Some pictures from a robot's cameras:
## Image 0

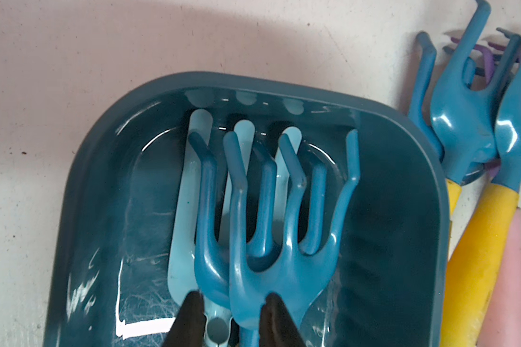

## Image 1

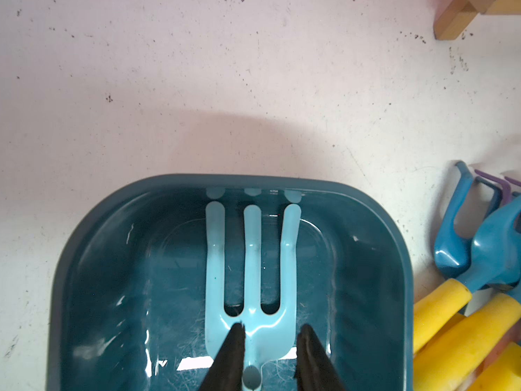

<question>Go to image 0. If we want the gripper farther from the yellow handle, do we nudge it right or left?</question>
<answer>Left.</answer>
